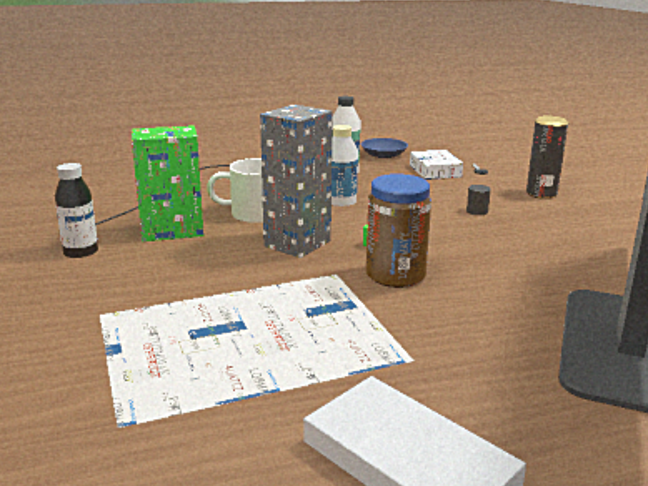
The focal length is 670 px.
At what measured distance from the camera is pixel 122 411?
62.1 centimetres

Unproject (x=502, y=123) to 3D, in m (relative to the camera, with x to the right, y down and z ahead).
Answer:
(0.433, -0.291, 1.625)

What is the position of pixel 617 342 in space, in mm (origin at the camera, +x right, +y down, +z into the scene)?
(311, 105, 719)

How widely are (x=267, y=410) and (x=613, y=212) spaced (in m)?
0.731

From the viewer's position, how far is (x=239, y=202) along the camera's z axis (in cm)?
103.6

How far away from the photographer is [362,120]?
1.645 m

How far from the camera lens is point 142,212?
94.9 cm

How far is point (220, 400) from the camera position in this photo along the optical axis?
638mm

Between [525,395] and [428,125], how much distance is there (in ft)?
3.439

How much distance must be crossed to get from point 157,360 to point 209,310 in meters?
0.110

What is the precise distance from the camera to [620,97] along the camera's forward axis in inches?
75.74

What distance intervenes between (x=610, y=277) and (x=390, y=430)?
1.517ft

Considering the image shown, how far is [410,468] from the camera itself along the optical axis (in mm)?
524

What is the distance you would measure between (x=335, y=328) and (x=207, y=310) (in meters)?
0.155

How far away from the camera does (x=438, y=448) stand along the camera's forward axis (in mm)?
545

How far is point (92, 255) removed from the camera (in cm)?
92.5

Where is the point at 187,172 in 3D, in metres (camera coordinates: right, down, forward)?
(-0.194, -0.100, 0.942)
